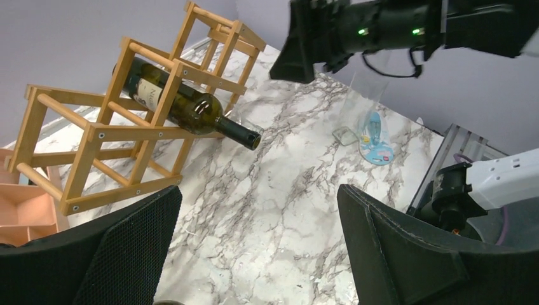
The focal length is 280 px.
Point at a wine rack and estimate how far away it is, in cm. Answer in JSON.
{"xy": [83, 161], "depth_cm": 34.0}
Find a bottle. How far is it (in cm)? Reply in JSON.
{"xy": [195, 114], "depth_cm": 44.3}
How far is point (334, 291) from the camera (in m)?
0.463
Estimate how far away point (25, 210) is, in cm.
47.4
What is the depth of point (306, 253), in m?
0.497
